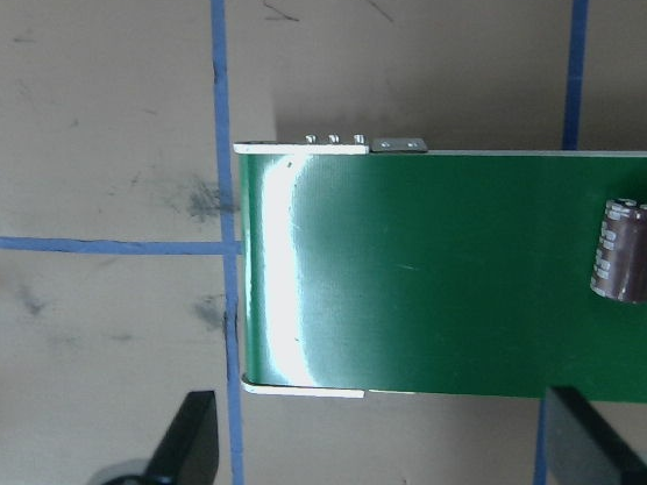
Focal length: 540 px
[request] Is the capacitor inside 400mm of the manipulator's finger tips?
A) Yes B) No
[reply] A
